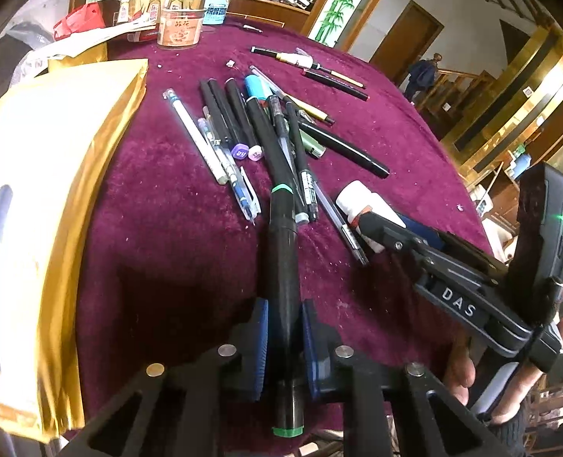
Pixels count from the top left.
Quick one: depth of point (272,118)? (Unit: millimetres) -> Around 212 millimetres.
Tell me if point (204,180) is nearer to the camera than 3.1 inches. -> No.
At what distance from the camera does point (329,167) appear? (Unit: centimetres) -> Around 23.6 centimetres.
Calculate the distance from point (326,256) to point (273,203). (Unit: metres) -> Around 0.058 metres.
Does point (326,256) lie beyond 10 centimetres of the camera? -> Yes.
